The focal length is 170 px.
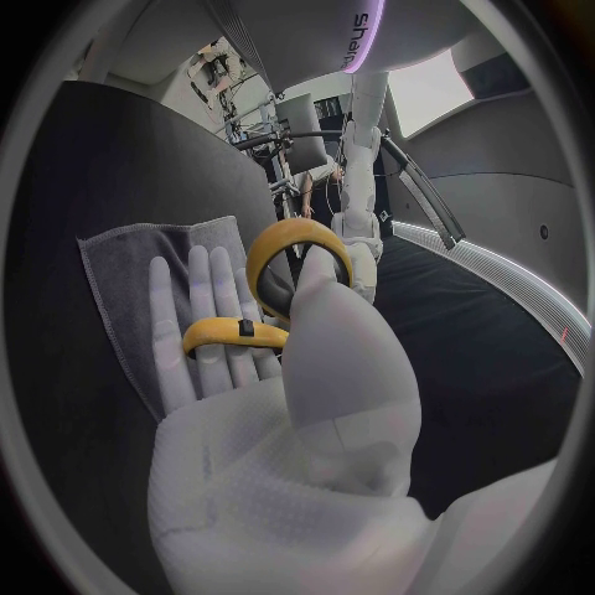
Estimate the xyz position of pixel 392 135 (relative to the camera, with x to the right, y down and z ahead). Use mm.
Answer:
(1268, -1656, 1560)

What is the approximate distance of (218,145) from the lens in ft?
1.01

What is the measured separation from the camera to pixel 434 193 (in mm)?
491

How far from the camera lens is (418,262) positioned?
58.06 inches

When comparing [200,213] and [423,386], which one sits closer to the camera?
[200,213]

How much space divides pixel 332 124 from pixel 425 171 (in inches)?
61.08

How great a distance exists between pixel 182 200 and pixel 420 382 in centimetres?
107.3

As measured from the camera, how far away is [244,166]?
0.45m

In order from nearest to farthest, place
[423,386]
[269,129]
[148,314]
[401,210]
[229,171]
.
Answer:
[148,314], [229,171], [423,386], [269,129], [401,210]

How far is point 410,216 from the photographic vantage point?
1.75m

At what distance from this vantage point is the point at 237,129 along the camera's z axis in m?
1.17

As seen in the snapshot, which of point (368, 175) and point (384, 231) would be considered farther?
point (384, 231)

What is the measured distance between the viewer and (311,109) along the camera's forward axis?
41.57 inches

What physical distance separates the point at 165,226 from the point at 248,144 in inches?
29.63

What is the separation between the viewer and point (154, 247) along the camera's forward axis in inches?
5.75

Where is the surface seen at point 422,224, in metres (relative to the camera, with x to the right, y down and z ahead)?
(1.526, -0.673, 1.582)

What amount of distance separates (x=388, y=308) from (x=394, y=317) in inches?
4.50

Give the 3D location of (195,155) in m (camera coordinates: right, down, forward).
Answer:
(-0.180, -0.203, 0.230)

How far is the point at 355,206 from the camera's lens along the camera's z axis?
0.35m

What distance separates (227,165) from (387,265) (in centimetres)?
176.1

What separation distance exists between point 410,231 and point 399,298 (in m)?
1.12

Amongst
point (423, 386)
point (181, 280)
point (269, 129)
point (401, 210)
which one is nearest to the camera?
point (181, 280)

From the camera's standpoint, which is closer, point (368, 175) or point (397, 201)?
point (368, 175)
